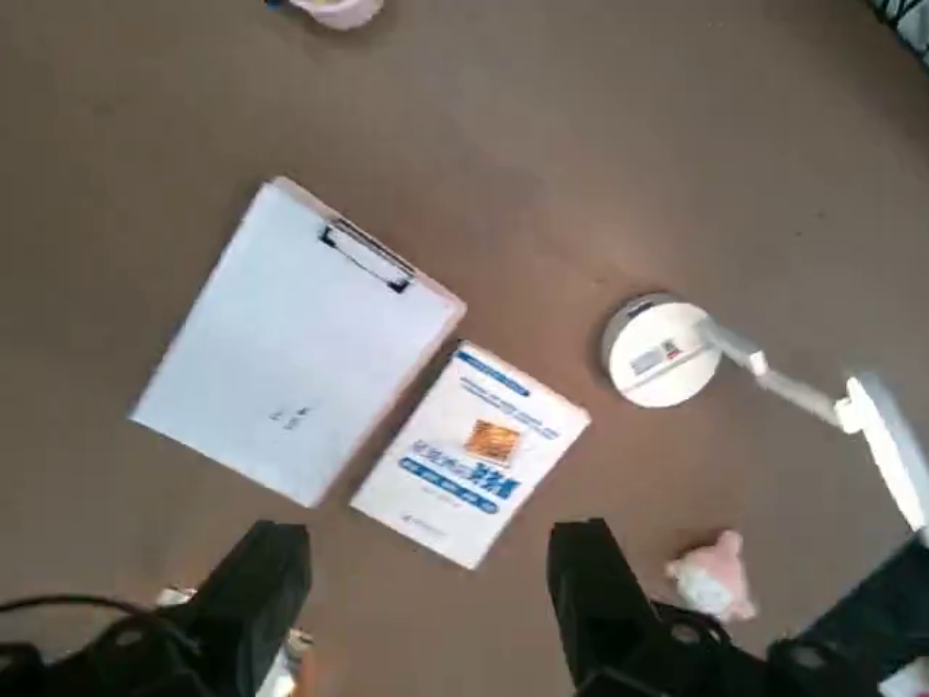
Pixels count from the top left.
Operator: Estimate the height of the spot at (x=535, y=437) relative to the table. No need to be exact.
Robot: About 16 mm.
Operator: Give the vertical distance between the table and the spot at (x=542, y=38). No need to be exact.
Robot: About 0 mm.
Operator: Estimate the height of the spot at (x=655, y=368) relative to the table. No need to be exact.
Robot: About 35 mm.
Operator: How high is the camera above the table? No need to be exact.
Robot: About 555 mm.
